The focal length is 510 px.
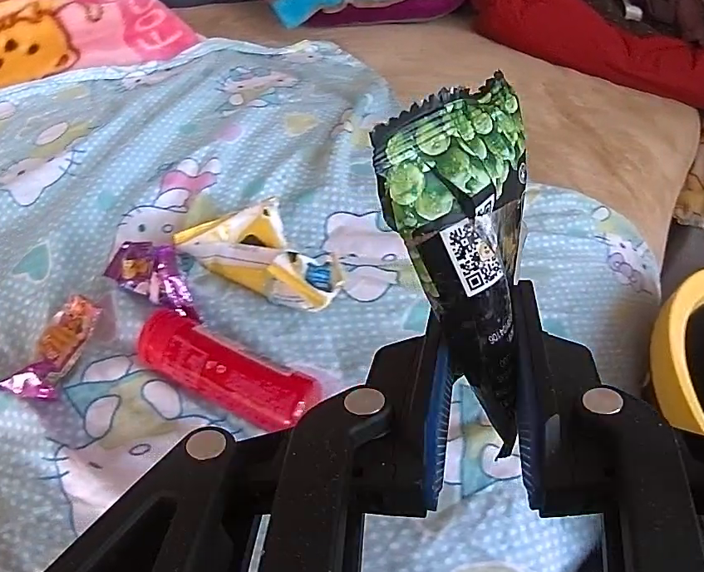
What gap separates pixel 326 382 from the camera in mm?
266

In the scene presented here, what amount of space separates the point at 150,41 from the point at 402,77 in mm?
323

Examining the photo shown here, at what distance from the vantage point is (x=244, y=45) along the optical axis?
22.49 inches

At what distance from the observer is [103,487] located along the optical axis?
0.664ft

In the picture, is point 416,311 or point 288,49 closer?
point 416,311

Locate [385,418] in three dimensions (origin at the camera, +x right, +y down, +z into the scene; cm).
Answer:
(0.4, 2.1, 7.9)

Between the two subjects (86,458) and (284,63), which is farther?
(284,63)

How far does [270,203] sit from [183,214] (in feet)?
0.224

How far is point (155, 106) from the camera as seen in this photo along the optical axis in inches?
16.98

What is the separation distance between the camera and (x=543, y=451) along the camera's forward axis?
0.071 meters

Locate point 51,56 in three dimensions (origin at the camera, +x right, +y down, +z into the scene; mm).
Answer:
(-347, -219, 453)

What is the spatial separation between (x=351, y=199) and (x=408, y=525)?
24.1 centimetres

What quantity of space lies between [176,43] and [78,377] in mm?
439

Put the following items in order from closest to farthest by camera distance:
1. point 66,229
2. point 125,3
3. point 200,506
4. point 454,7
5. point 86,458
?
point 200,506
point 86,458
point 66,229
point 125,3
point 454,7

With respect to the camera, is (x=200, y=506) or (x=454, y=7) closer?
(x=200, y=506)

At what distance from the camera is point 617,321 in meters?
0.323

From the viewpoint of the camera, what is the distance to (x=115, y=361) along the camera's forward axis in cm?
25.7

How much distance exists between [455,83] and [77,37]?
47.7 cm

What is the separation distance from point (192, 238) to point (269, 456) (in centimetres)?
25.7

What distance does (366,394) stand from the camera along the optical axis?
0.274ft

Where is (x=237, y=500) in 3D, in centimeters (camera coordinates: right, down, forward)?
(-1.9, 3.3, 7.2)

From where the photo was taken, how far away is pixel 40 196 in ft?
1.088

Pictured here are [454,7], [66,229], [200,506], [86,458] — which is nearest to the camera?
[200,506]
